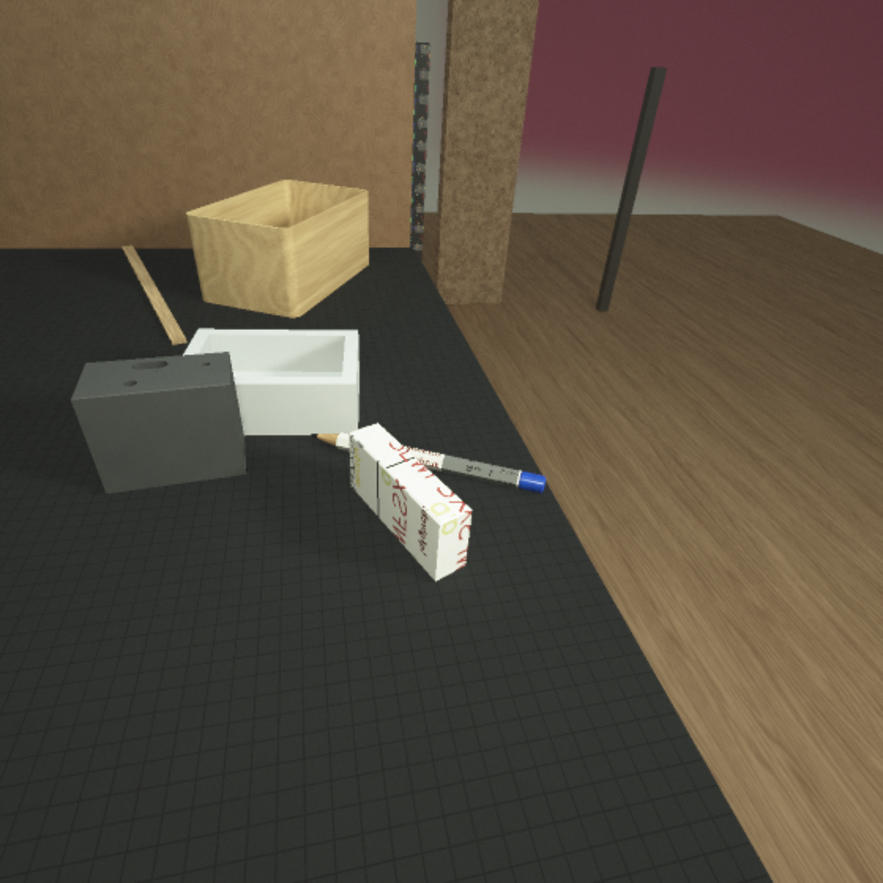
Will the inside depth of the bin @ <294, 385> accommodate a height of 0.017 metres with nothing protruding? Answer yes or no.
Yes
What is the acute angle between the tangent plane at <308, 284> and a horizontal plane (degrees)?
90 deg
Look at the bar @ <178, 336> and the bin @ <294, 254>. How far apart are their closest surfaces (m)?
0.033 metres
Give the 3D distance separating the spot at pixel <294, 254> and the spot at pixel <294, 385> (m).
0.192 metres
